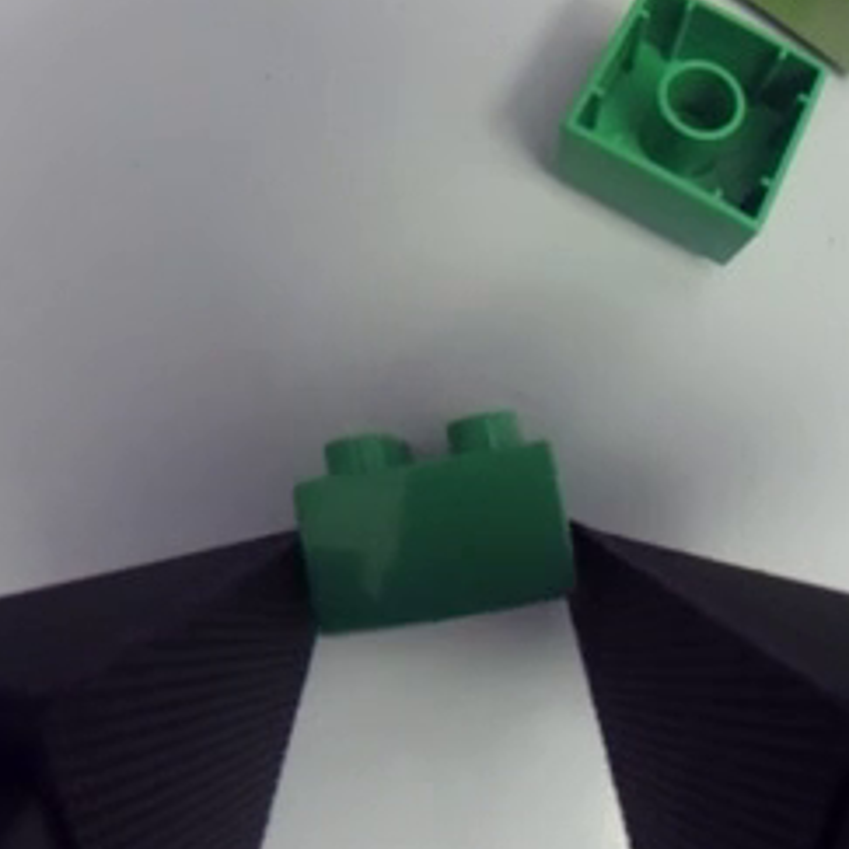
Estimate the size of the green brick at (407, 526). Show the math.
True size ≈ 4.0 cm
Endpoints: (303, 546), (561, 498)
Apparent size = sqrt((561 - 303)^2 + (546 - 498)^2) = 262 px
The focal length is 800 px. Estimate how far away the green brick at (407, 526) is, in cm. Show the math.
Depth = focal length * true size / apparent size = 800 * 4.0 / 262 = 12.2 cm
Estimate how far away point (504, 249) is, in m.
0.129
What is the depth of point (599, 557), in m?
0.112
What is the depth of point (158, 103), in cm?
13.7
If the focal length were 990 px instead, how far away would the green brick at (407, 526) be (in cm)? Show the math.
Depth = focal length * true size / apparent size = 990 * 4.0 / 262 = 15.1 cm
